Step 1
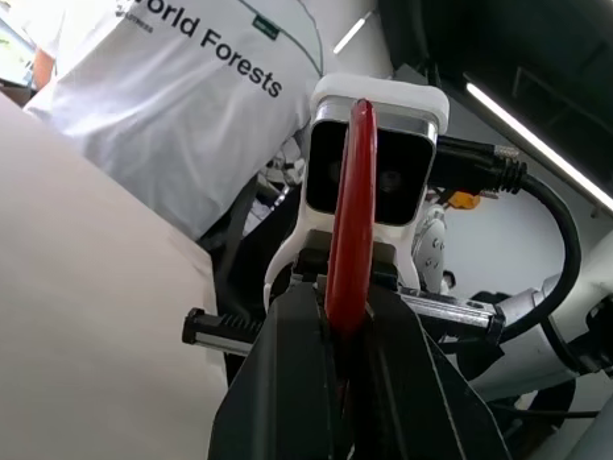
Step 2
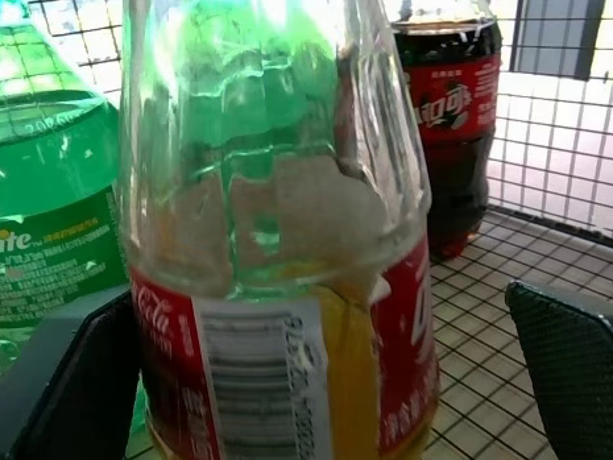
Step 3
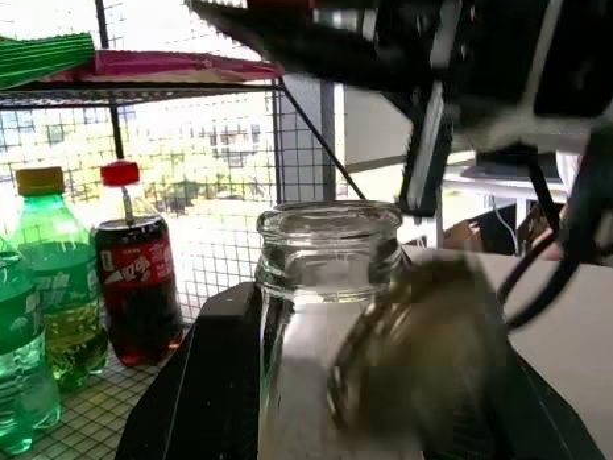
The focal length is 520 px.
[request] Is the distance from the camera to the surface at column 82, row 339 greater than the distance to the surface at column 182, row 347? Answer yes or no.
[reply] Yes
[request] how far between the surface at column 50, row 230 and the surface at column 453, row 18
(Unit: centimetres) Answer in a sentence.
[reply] A string stretched from the surface at column 50, row 230 to the surface at column 453, row 18 would measure 30.3 centimeters.
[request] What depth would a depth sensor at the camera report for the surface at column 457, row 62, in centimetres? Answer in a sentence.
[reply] The surface at column 457, row 62 appears at a camera distance of 14.5 centimeters.
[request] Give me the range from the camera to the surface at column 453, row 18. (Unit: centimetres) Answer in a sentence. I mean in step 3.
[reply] The surface at column 453, row 18 has a depth from the camera of 14.3 centimeters.
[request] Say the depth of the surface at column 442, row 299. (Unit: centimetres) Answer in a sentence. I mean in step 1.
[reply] The surface at column 442, row 299 is at a depth of 18.1 centimeters.
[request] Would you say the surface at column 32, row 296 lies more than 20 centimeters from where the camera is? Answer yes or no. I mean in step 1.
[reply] Yes
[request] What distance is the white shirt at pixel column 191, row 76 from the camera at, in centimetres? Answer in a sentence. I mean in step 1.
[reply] The white shirt at pixel column 191, row 76 has a depth from the camera of 90.8 centimeters.
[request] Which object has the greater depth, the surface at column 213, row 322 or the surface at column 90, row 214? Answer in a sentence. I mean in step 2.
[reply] Of the surface at column 213, row 322 and the surface at column 90, row 214, the one farther from the camera is the surface at column 90, row 214.
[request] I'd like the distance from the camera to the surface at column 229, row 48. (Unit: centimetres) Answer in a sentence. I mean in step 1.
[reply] The estimated depth of the surface at column 229, row 48 from the camera is 93.0 centimeters.
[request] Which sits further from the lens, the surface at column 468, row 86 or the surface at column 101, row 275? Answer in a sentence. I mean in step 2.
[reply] Of the pair the surface at column 101, row 275 and the surface at column 468, row 86, the one farther out is the surface at column 468, row 86.
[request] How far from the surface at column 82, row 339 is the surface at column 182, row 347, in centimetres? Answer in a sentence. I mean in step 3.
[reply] The estimated distance from the surface at column 82, row 339 to the surface at column 182, row 347 is 33.4 centimeters.
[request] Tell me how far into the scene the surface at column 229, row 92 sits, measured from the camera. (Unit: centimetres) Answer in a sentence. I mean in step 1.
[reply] Along the camera's viewing axis, the surface at column 229, row 92 is 93.0 centimeters out.
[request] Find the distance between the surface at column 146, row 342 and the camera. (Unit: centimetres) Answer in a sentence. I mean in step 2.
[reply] The camera depth at the surface at column 146, row 342 is 7.3 centimeters.
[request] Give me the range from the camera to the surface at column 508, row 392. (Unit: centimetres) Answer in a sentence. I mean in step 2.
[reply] The surface at column 508, row 392 has a depth from the camera of 19.2 centimeters.
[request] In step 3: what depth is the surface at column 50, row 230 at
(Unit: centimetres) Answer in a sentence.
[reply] As far as I can tell, the surface at column 50, row 230 is 34.9 centimeters from the camera.
